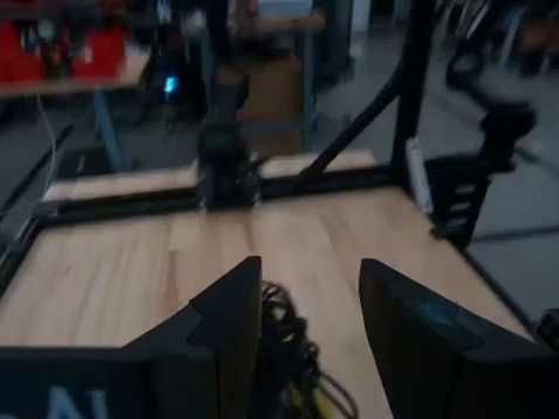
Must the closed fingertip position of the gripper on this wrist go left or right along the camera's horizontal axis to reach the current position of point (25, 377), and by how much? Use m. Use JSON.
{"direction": "left", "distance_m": 0.034}

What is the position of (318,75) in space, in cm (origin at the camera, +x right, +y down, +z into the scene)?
(27.9, -96.3, 270.4)

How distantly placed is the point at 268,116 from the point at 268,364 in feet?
7.354

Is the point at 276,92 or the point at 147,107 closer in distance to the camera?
the point at 276,92

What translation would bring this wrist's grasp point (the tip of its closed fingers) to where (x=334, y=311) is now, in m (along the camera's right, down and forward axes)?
(0.067, 0.124, 0.421)

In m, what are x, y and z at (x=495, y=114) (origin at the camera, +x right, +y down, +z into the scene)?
(0.464, -0.204, 0.802)

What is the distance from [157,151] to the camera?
10.354 ft

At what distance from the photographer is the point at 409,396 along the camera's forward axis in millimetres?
76

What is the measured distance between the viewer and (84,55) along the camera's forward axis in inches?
80.94

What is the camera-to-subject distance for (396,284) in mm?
86

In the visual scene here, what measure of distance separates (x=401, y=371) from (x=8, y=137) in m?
4.459

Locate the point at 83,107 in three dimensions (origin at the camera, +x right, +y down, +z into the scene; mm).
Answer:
(-2069, -1074, 3977)

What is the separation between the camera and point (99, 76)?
2.053 meters

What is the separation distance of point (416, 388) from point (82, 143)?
383.6cm

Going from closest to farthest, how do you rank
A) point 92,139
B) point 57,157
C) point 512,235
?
1. point 512,235
2. point 57,157
3. point 92,139

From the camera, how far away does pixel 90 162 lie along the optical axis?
2717mm

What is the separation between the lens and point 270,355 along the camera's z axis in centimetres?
32.9

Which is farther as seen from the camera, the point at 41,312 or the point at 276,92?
the point at 276,92

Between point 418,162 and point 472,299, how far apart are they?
0.308m

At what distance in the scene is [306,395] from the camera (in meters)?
0.329

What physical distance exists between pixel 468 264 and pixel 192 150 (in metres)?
2.808

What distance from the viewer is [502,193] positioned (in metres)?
2.413

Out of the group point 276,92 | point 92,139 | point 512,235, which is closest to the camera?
point 512,235

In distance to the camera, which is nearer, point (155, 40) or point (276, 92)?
point (276, 92)

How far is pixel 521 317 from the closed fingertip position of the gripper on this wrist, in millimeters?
525

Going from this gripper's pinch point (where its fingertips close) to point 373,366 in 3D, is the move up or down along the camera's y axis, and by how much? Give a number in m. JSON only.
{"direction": "down", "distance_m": 0.171}

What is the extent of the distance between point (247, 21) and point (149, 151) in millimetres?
1492
